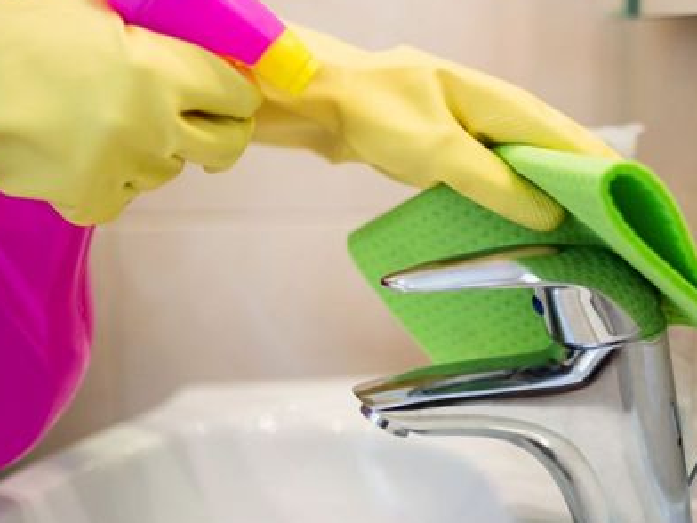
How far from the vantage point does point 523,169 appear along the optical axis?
42 cm

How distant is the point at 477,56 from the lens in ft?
2.42

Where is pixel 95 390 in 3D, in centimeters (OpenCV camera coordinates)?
(-19, 10, 77)

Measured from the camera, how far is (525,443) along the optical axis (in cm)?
49

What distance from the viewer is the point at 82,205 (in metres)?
0.38

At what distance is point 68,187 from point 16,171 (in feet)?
0.07

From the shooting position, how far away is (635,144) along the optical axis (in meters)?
0.68

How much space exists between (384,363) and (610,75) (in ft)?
0.85

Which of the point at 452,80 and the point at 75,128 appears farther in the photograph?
the point at 452,80

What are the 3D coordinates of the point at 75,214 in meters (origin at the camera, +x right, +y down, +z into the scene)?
(-0.10, -0.02, 0.38)

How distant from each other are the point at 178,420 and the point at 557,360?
287 millimetres

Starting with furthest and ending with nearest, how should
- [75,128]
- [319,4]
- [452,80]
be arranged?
1. [319,4]
2. [452,80]
3. [75,128]

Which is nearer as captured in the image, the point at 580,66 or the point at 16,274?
the point at 16,274

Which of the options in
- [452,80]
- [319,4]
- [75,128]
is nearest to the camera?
[75,128]

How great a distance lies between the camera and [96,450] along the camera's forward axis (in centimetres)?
62

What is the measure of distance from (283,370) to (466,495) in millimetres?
214

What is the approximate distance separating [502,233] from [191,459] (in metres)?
0.29

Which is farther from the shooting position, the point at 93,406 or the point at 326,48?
the point at 93,406

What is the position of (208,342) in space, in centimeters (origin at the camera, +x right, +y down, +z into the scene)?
(-10, 6, 77)

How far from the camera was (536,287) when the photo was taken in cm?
44

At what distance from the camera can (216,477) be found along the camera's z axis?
652 millimetres

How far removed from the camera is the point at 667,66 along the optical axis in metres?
0.67

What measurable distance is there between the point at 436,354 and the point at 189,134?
0.65 feet
